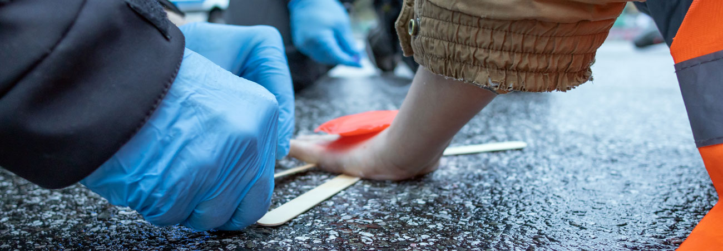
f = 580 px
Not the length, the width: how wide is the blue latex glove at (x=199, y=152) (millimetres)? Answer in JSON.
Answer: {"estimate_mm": 91}
